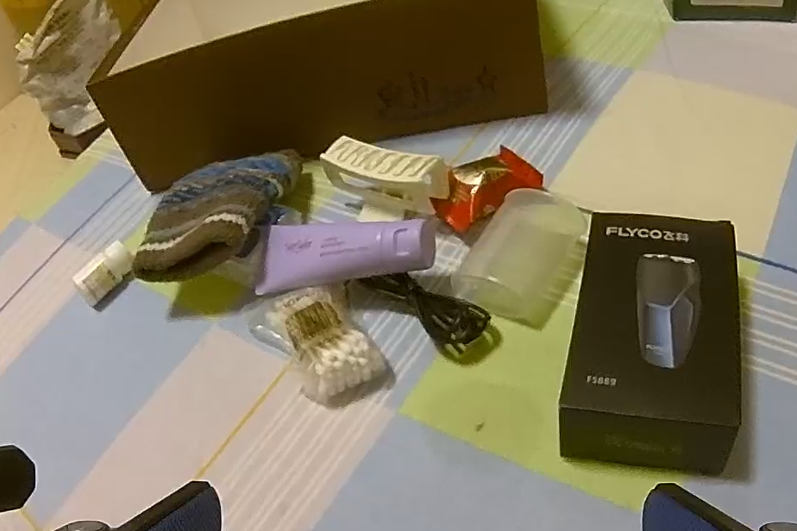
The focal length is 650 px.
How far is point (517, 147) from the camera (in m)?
0.449
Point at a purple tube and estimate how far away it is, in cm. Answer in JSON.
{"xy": [348, 251], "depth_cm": 35.7}
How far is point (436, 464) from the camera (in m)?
0.313
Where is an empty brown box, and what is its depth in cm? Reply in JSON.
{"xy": [348, 83], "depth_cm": 44.0}
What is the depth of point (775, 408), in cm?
29.2
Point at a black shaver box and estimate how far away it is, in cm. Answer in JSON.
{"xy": [659, 333], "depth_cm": 28.1}
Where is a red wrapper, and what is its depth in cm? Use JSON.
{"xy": [486, 186], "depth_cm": 40.0}
